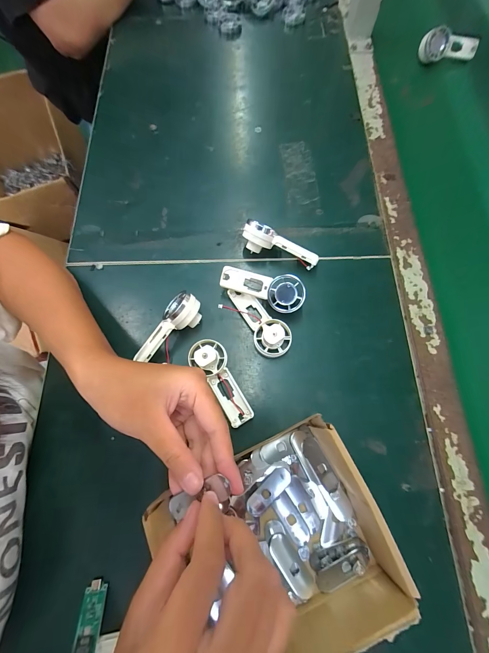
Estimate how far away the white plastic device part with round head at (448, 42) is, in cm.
42.5
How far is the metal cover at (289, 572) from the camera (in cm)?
23.3
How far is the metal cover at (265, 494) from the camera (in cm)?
25.0
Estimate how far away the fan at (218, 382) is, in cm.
27.4
